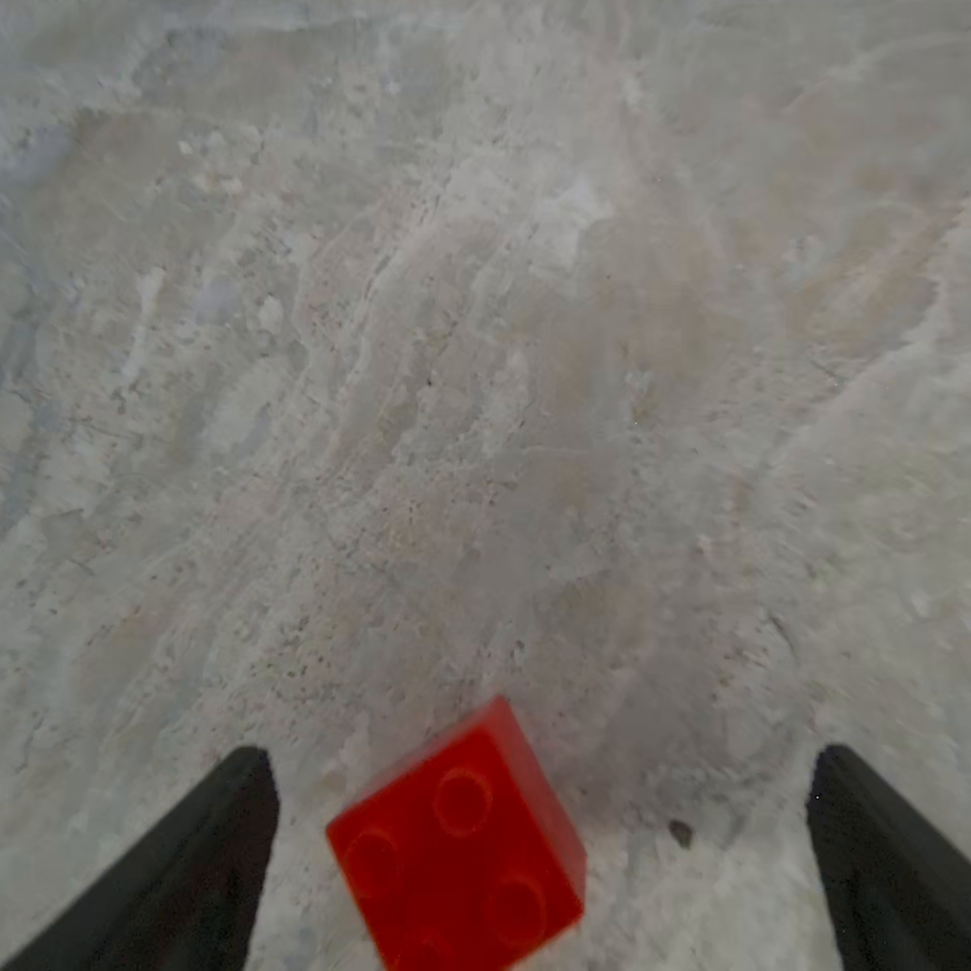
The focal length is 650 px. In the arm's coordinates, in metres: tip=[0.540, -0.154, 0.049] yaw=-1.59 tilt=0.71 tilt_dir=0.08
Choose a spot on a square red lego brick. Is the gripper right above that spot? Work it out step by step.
Square red lego brick: at (460, 848)
Going straight down, the gripper lands at: (557, 727)
Error right in the image ≈ -0.014 m
Error up in the image ≈ -0.013 m
Image right, in the arm's axes = (cos(yaw), sin(yaw)) = (cos(-1.59), sin(-1.59)) = (-0.019, -1.000)
Image up, in the arm's axes = (-sin(yaw), cos(yaw)) = (1.000, -0.019)
Move = error right × image right + error up × image up = -0.014 × (-0.019, -1.000) + (-0.013) × (1.000, -0.019) = (-0.013, 0.014) m
Goal = tip + move = (0.540, -0.154) + (-0.013, 0.014) = (0.527, -0.140) m
Length of the move = √((-0.013)² + 0.014²) = 0.019 m
Lined up (within 0.02 m)? 0.019 < 0.02, so yes
